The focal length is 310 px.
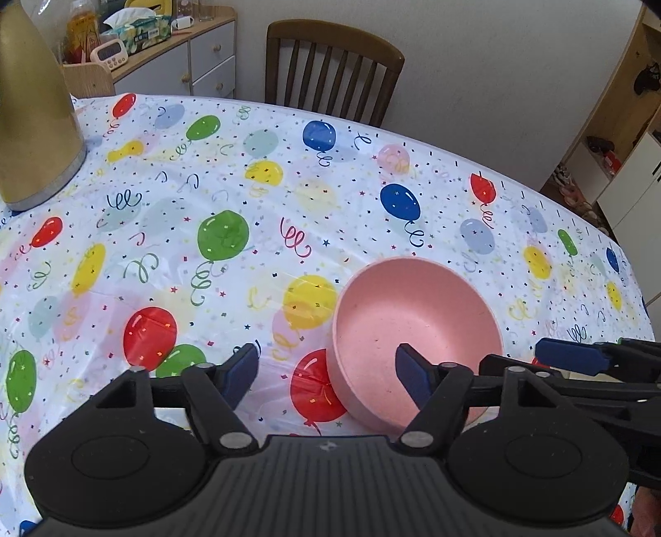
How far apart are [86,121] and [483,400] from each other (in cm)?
53.4

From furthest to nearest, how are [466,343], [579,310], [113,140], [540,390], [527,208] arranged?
[527,208] > [113,140] > [579,310] > [466,343] > [540,390]

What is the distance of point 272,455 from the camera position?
0.055 m

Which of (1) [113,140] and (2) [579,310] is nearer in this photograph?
(2) [579,310]

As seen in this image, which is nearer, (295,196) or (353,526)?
(353,526)

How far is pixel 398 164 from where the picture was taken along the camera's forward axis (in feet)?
1.114

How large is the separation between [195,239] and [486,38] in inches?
39.52

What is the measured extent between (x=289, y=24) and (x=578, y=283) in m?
0.975

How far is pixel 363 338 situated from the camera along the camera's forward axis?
0.208m

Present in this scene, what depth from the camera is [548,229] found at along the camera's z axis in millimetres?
337

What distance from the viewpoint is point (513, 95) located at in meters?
0.770

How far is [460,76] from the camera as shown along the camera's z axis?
779mm

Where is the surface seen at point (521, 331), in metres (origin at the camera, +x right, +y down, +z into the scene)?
(0.182, 0.053, 0.244)

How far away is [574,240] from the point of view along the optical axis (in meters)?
0.344

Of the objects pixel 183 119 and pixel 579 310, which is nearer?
pixel 579 310

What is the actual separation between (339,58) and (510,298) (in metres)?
0.891

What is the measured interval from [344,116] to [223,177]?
0.769 meters

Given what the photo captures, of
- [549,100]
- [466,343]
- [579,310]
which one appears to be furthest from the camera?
[549,100]

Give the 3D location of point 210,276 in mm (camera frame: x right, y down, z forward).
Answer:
(-89, 1, 225)

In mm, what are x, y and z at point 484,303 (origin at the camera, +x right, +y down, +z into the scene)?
(102, 18, 181)

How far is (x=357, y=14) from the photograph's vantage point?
68.0 cm

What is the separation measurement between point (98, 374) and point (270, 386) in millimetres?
125

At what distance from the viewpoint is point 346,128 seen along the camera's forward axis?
358 millimetres
